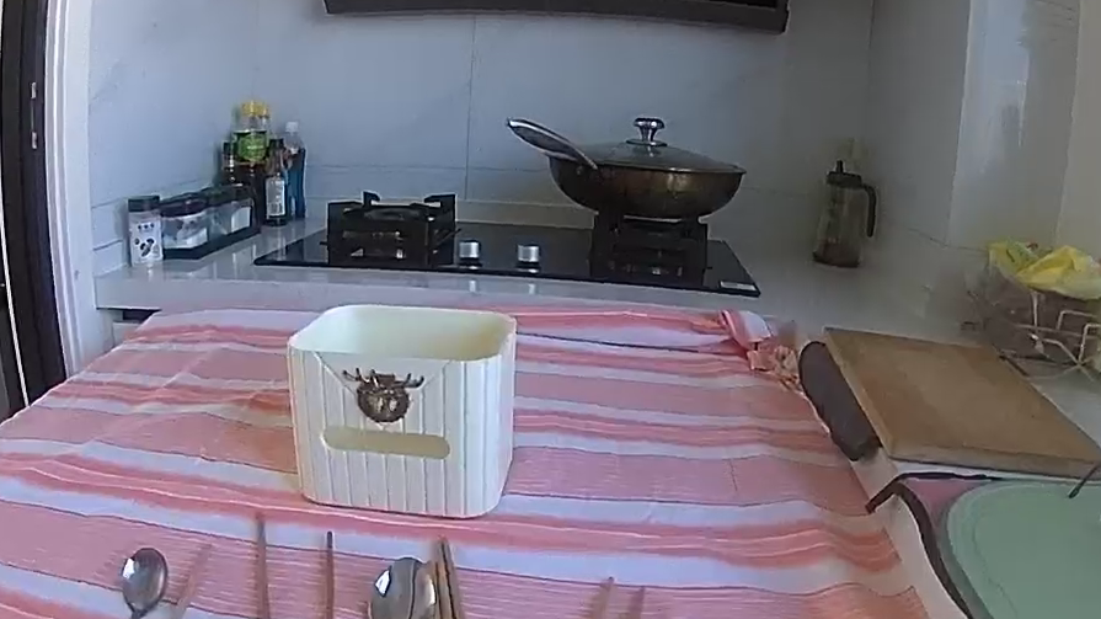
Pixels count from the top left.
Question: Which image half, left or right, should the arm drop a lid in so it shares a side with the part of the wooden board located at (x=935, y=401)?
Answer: right

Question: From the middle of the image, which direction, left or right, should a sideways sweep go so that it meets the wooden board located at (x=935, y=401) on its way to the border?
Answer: right

